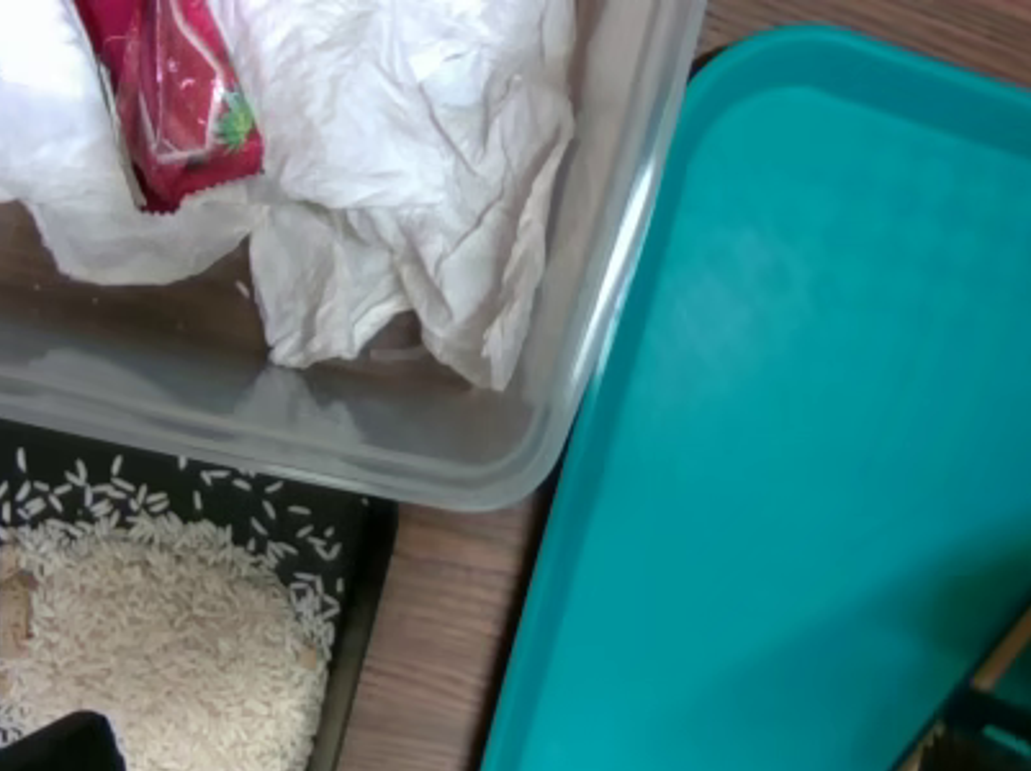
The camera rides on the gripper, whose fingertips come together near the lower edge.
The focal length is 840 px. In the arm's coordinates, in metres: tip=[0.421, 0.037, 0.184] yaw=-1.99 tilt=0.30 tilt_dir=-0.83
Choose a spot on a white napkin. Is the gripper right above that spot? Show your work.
White napkin: pixel (394, 178)
Spot straight below the gripper: (452, 466)
Gap right in the picture: about -0.016 m
Gap up in the picture: about 0.086 m
Picture right, in the arm's axes = (cos(yaw), sin(yaw)) = (cos(-1.99), sin(-1.99)) = (-0.407, -0.913)
Picture up, in the arm's axes = (-sin(yaw), cos(yaw)) = (0.913, -0.407)
Move = gap right * picture right + gap up * picture up = -0.016 * (-0.407, -0.913) + 0.086 * (0.913, -0.407) = (0.085, -0.020) m
Target = tip + move = (0.421, 0.037) + (0.085, -0.020) = (0.506, 0.017) m
Length of the move = sqrt(0.085^2 + (-0.020)^2) = 0.087 m
Lined up (within 0.02 m)? 0.087 >= 0.02, so no
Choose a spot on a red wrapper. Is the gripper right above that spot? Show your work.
Red wrapper: pixel (163, 93)
Spot straight below the gripper: (452, 466)
Gap right in the picture: about -0.075 m
Gap up in the picture: about 0.105 m
Picture right, in the arm's axes = (cos(yaw), sin(yaw)) = (cos(-1.99), sin(-1.99)) = (-0.407, -0.913)
Picture up, in the arm's axes = (-sin(yaw), cos(yaw)) = (0.913, -0.407)
Move = gap right * picture right + gap up * picture up = -0.075 * (-0.407, -0.913) + 0.105 * (0.913, -0.407) = (0.126, 0.026) m
Target = tip + move = (0.421, 0.037) + (0.126, 0.026) = (0.547, 0.063) m
Length of the move = sqrt(0.126^2 + 0.026^2) = 0.129 m
Lined up (within 0.02 m)? 0.129 >= 0.02, so no
